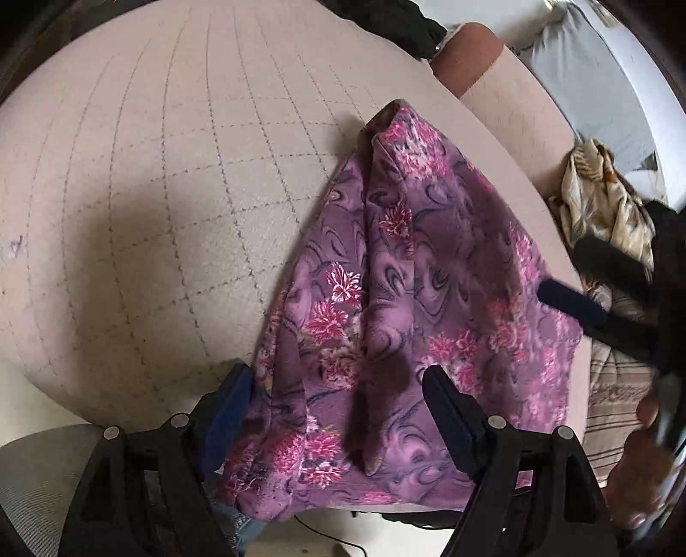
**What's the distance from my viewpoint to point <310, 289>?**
13.3 cm

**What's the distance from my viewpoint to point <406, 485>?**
13.3 cm

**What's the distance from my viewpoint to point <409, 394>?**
13.3 cm

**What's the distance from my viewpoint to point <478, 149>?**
33.8 cm

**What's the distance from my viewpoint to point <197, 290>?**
12.2 cm

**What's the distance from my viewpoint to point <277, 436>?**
10.4 cm

